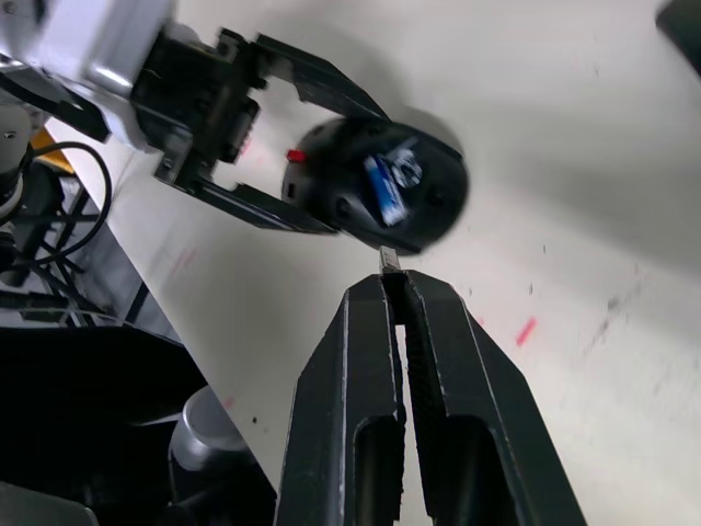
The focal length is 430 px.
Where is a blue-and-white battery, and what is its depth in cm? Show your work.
Pixel: (392, 208)
Edge pixels: (375, 155), (397, 222)
Size in the image = √((397 − 375)² + (222 − 155)²) = 71 px
Physical size ≈ 3.3 cm
Depth = focal length × physical size / size in the image = 430 × 3.3 / 71 = 20.0 cm
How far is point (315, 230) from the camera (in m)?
0.212
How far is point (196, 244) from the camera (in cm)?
31.0
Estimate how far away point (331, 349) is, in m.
0.070
